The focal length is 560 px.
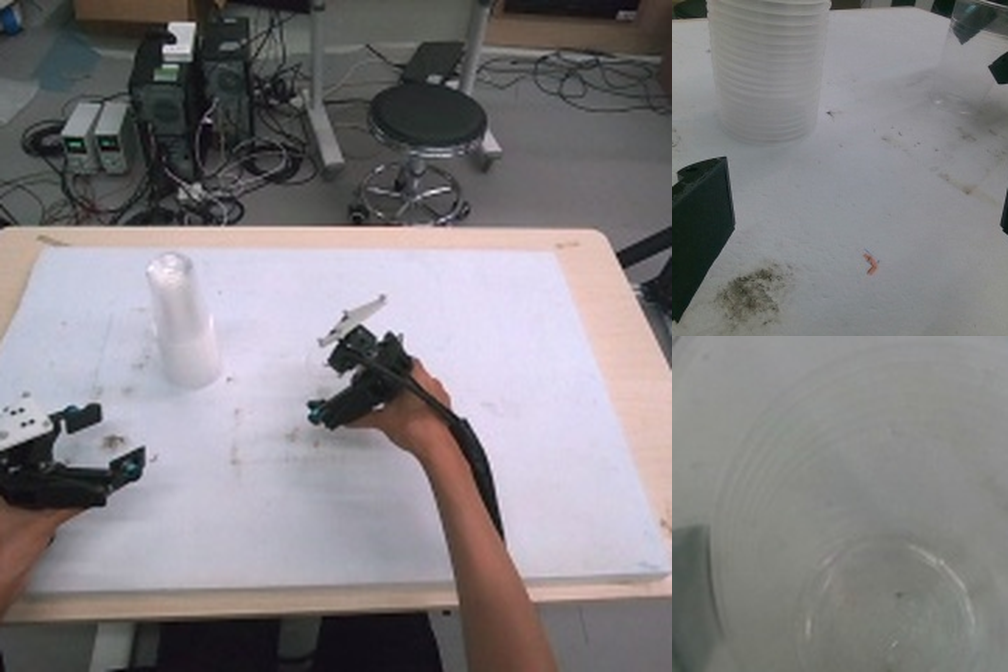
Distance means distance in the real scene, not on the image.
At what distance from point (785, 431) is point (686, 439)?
0.03 metres

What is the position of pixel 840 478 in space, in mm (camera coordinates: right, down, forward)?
(0, -7, 156)

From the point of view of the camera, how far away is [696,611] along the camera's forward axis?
0.13 meters

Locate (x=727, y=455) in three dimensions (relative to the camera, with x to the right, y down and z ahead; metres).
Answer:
(-0.031, -0.013, 0.157)

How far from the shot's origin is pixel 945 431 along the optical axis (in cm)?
16.2

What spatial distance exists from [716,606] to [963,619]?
0.06m

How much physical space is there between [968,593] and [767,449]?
0.07m

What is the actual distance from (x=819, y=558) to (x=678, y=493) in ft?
0.13

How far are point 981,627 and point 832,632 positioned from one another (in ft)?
0.13

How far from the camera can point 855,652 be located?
0.14 metres

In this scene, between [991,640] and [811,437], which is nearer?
[991,640]

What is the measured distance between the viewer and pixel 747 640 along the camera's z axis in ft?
0.44

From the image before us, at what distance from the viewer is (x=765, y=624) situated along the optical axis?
0.462 feet

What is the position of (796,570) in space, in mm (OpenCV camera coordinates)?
(-11, 18, 146)

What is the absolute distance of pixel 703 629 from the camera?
126 mm

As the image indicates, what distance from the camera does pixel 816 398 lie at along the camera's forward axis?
16.5 centimetres

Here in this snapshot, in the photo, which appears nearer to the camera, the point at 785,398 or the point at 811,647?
the point at 811,647

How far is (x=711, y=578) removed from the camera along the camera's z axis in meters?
0.14

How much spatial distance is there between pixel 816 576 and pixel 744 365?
0.223ft

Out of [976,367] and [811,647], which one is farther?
[976,367]

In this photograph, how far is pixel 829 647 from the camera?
0.455 ft
